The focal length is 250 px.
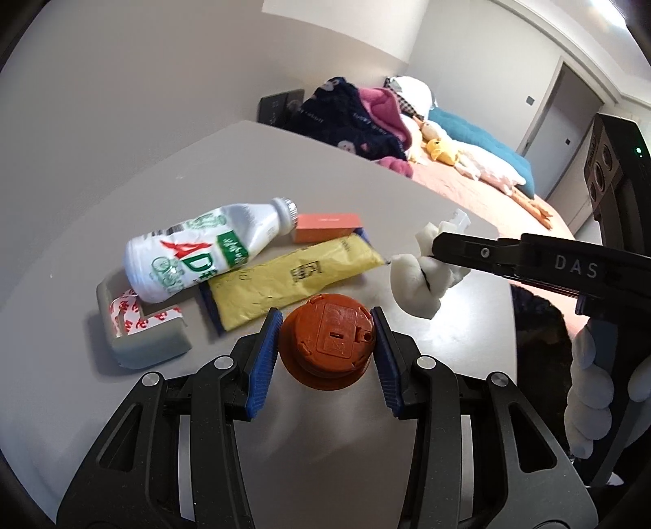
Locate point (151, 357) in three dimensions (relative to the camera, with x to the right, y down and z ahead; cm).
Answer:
(-10.8, 6.1, 11.9)

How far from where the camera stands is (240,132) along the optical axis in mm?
362

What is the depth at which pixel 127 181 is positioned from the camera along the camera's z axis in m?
0.233

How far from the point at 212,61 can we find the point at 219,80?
39 millimetres

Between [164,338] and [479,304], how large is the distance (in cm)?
28.4

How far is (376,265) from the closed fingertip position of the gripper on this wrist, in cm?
9.4

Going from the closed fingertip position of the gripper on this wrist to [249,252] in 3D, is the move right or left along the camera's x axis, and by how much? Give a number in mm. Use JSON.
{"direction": "left", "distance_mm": 54}

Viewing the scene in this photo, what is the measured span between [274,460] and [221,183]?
0.274m

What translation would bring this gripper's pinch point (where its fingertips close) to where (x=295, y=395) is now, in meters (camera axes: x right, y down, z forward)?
(-0.020, 0.053, 0.013)

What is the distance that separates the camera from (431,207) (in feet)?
1.089

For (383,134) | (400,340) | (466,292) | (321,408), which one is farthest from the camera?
(383,134)

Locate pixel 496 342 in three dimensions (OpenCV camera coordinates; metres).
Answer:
(0.175, 0.086, 0.204)

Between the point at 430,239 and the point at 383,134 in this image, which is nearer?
the point at 430,239

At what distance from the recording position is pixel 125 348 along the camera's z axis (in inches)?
4.13

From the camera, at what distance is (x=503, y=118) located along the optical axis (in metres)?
1.925

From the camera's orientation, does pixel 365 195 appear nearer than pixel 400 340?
No

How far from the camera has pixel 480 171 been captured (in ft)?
4.127

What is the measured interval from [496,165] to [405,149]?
46.17 inches

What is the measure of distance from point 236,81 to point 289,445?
470 millimetres

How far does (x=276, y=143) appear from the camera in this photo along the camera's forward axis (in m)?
0.357

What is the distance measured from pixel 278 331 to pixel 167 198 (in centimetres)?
21.9

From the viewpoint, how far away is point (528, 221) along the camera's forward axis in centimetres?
112.8

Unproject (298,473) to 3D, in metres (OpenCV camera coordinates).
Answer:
(-0.017, 0.130, 0.109)

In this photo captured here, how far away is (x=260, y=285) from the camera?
0.544 feet

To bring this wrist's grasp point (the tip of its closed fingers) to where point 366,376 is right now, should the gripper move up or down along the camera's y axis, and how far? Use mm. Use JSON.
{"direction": "down", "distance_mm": 48}

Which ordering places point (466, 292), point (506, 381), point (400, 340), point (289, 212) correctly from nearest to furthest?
point (506, 381), point (400, 340), point (289, 212), point (466, 292)
